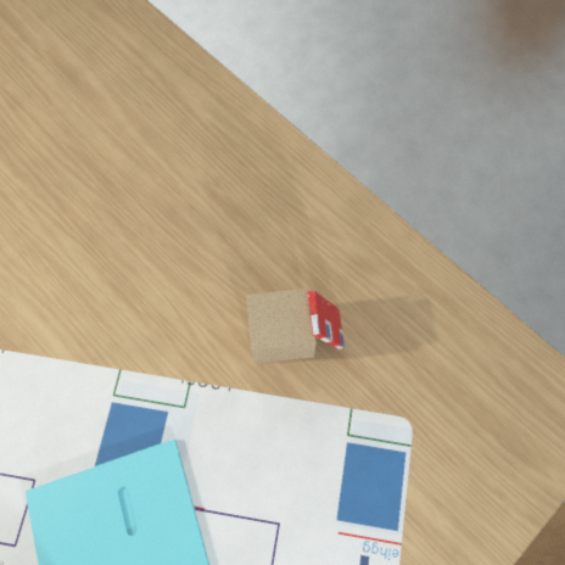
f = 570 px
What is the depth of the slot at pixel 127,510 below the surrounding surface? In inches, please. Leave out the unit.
0.2
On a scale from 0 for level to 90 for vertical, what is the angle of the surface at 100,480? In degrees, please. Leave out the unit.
0
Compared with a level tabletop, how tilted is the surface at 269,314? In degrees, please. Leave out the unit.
0
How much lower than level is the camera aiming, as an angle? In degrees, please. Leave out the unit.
70
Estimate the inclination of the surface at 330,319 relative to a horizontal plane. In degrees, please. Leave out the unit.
68
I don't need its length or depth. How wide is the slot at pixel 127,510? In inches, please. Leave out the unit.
0.5
